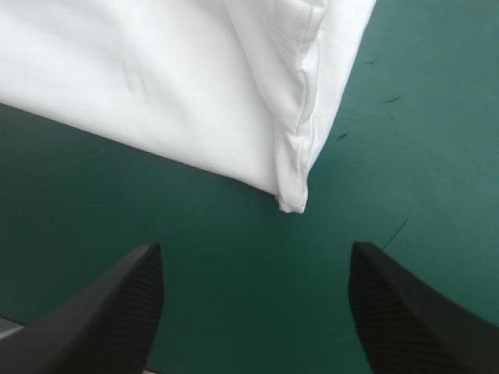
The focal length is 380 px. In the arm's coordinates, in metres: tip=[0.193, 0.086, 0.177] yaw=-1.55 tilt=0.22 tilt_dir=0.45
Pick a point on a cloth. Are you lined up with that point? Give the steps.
Cloth: at (226, 87)
Spot straight below the gripper: (267, 194)
Gap right in the picture ≈ -0.025 m
Gap up in the picture ≈ 0.062 m
Picture right, in the arm's axes = (cos(yaw), sin(yaw)) = (cos(-1.55), sin(-1.55)) = (0.021, -1.000)
Picture up, in the arm's axes = (-sin(yaw), cos(yaw)) = (1.000, 0.021)
Move = gap right × picture right + gap up × picture up = -0.025 × (0.021, -1.000) + 0.062 × (1.000, 0.021) = (0.061, 0.026) m
Goal = tip + move = (0.193, 0.086) + (0.061, 0.026) = (0.254, 0.112) m
Distance to move = √(0.061² + 0.026²) = 0.066 m
Lined up (within 0.02 m)? 0.066 ≥ 0.02, so no
